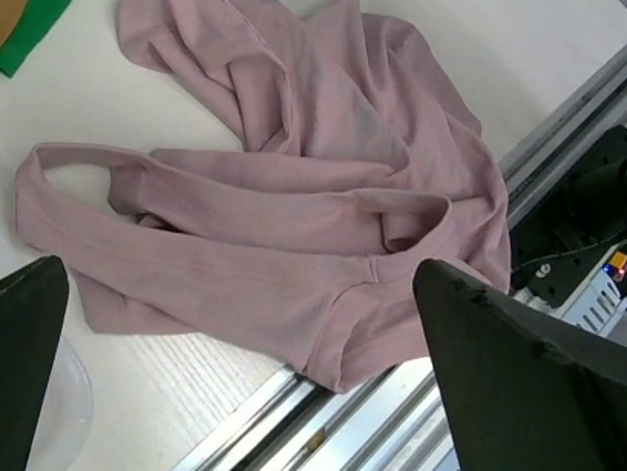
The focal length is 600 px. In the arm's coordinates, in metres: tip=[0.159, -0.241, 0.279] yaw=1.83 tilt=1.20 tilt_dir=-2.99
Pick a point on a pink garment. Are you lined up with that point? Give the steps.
Pink garment: at (279, 247)
Going straight down, the gripper lands at: (135, 348)
Offset right in the image ≈ 0.092 m
Offset up in the image ≈ 0.070 m
Image right, in the arm's axes = (cos(yaw), sin(yaw)) = (cos(1.83), sin(1.83)) = (-0.256, 0.967)
Image up, in the arm's axes = (-sin(yaw), cos(yaw)) = (-0.967, -0.256)
Move = offset right × image right + offset up × image up = 0.092 × (-0.256, 0.967) + 0.070 × (-0.967, -0.256) = (-0.091, 0.071) m
Goal = tip + move = (0.159, -0.241) + (-0.091, 0.071) = (0.068, -0.170) m
Distance to move = √((-0.091)² + 0.071²) = 0.115 m
Lined up (within 0.02 m)? 0.115 ≥ 0.02, so no
